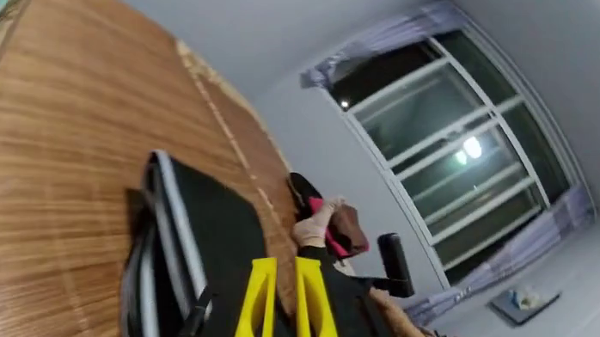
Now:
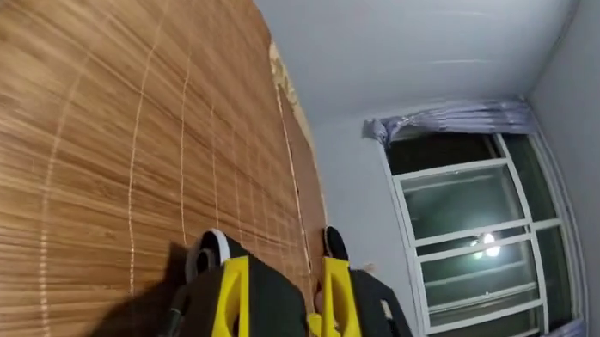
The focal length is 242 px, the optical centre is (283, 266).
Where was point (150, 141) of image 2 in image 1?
[95, 135]
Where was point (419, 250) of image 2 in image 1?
[395, 170]
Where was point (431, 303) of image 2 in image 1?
[424, 215]
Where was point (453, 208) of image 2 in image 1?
[413, 120]
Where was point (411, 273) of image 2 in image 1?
[394, 193]
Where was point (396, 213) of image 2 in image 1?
[360, 144]
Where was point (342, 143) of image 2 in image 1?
[287, 101]
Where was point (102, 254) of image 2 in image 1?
[81, 189]
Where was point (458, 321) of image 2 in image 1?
[458, 222]
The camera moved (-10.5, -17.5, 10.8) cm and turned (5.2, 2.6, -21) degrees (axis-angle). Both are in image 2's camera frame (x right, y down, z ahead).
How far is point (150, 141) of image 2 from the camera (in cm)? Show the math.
In image 1: (95, 135)
Lens distortion: too large to triangulate
Depth ≈ 21.6 cm
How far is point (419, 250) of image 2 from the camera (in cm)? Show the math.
In image 1: (395, 170)
Lens distortion: too large to triangulate
Depth ≈ 239.7 cm
